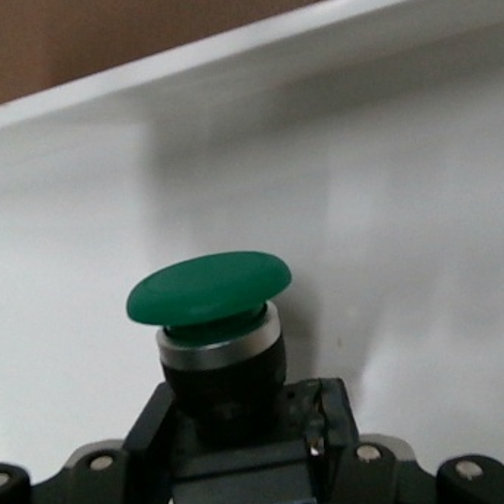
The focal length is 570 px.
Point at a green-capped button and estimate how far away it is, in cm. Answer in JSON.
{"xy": [213, 289], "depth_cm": 12.3}
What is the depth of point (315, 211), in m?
0.172
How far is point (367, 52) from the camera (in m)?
0.157
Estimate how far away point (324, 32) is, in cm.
11.3
